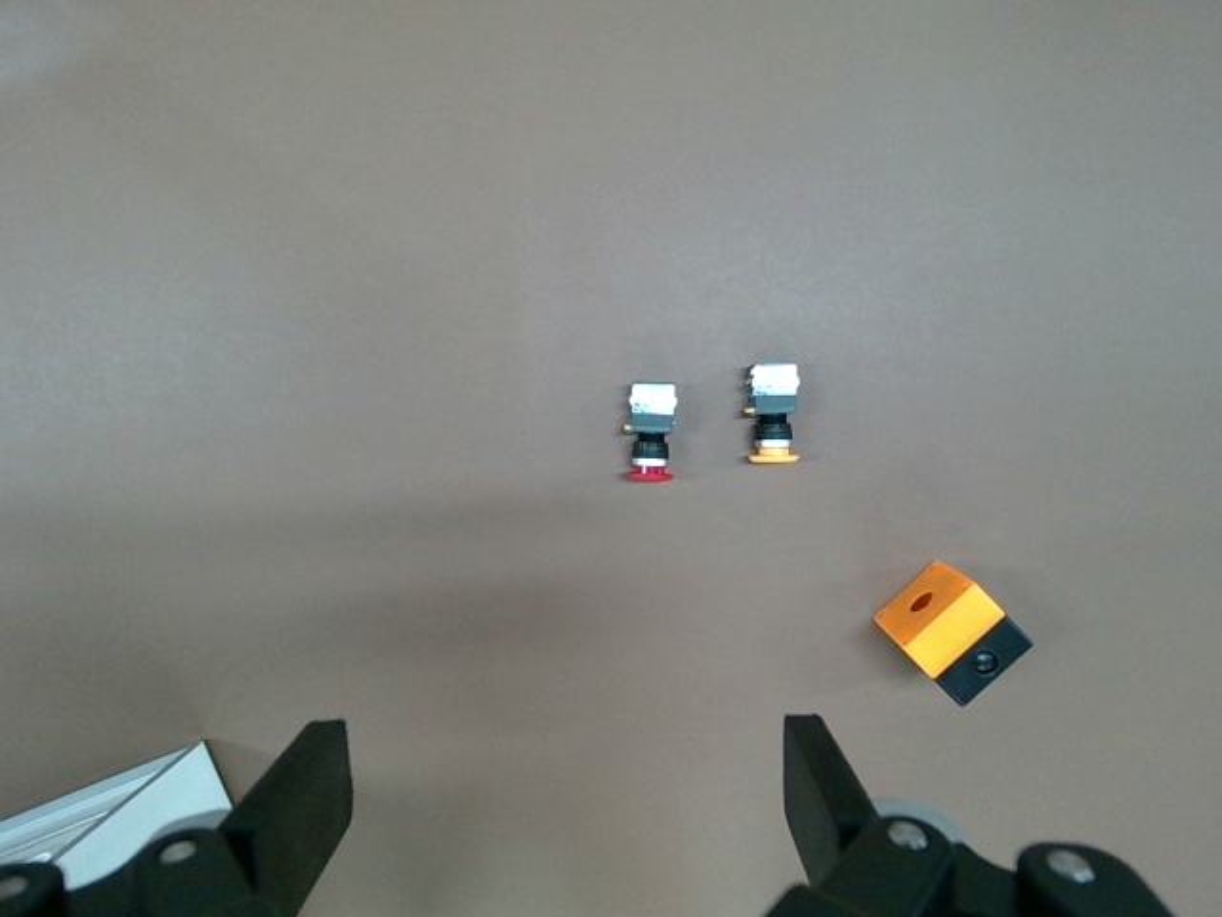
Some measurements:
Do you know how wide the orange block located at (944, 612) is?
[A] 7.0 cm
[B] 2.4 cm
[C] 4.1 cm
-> [A]
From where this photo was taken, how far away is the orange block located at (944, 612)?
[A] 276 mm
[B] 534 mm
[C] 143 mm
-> [B]
